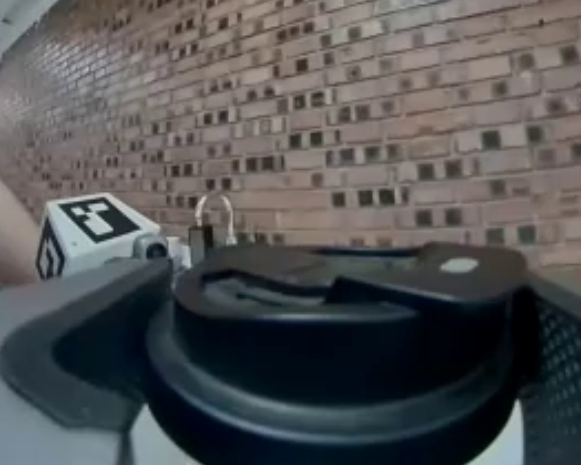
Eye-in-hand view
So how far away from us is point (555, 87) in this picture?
roughly 0.582 meters

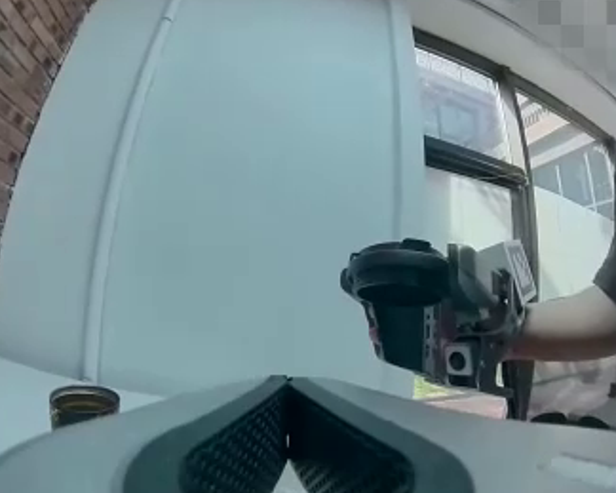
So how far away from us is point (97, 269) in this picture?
roughly 0.672 meters

